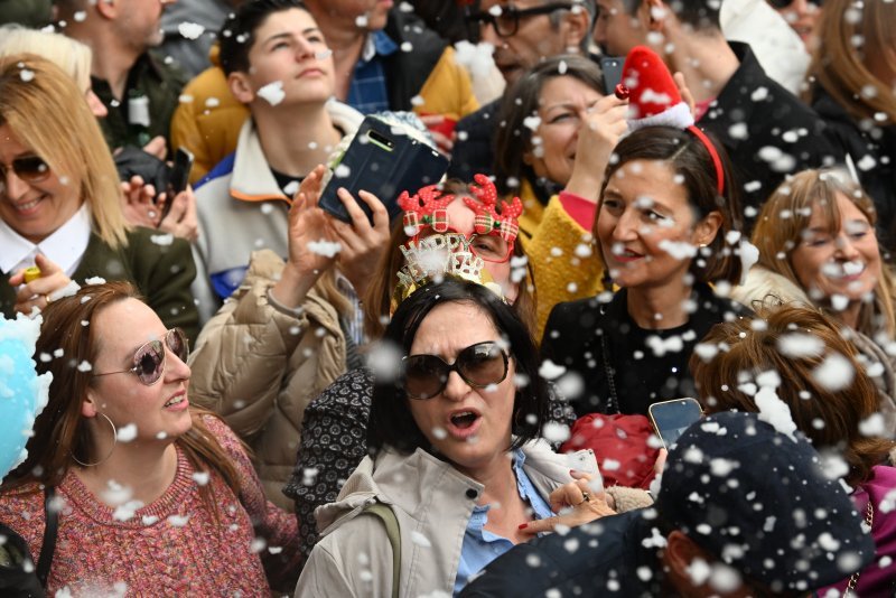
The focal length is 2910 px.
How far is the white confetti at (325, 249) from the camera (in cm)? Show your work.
Edge pixels: (306, 244), (339, 251)
True span: about 11.1 cm
Span in the image = sqrt((339 - 306)^2 + (251 - 244)^2) = 34 px
Depth = focal length * true span / span in the image = 2910 * 11.1 / 34 = 950.0 cm
